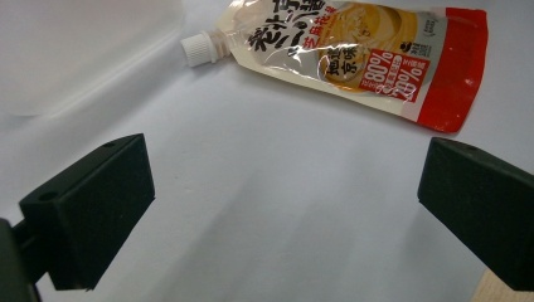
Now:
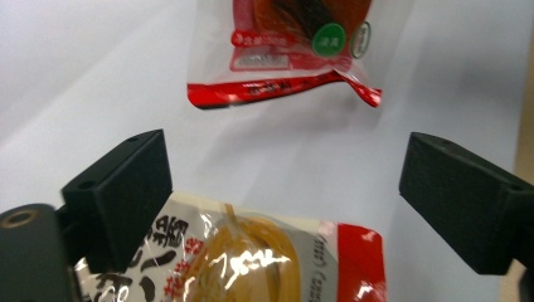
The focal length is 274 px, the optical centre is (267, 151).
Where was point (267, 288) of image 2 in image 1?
[391, 23]
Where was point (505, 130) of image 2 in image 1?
out of view
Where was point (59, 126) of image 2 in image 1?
out of view
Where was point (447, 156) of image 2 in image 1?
on the gripper
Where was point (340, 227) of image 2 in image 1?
[448, 8]
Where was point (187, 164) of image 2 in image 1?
out of view
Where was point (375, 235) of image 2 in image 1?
[480, 11]
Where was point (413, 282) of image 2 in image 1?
[508, 55]
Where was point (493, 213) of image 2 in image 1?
on the gripper
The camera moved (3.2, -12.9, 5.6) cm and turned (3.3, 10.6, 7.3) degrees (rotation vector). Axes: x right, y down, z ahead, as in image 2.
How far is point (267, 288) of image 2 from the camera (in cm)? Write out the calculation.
Match in image 1: (391, 23)
Lens distortion: small
With the camera's turn undone = (391, 23) rotated by (-3.3, -10.6, -7.3) degrees = (317, 38)
Shift in y = 38 − 288 = -250 px
Pixels from centre = 38 − 151 = -113 px
Depth = (focal length × move down − pixels from centre × move ahead) / shift = (274 × (-12.9) − (-113) × 5.6) / (-250) = (-3534.6 − (-632.8)) / (-250) = -2901.8 / (-250) = 11.6 cm
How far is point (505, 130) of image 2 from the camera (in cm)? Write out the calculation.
Match in image 1: out of view, so can't triangulate
Depth by eye ≈ 18.1 cm
